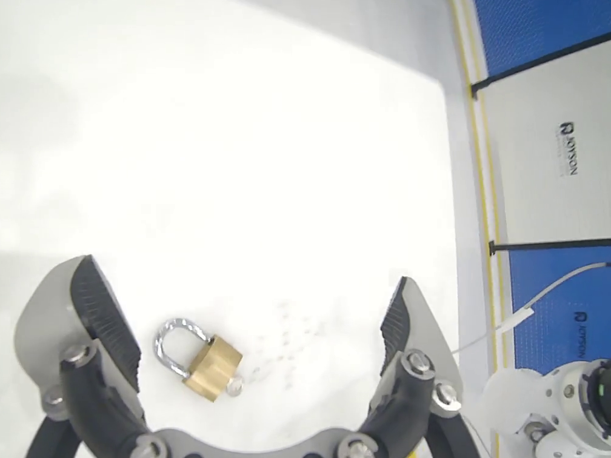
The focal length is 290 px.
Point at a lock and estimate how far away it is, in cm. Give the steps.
Pixel: (208, 374)
Edges: (183, 382), (217, 336)
Size in the image = √((217 - 183)² + (382 - 336)²) = 57 px
Real size ≈ 4.4 cm
Depth = focal length · real size / size in the image = 290 · 4.4 / 57 = 22.4 cm
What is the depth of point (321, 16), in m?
1.365
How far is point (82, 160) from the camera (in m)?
0.190
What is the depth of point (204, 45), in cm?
24.0
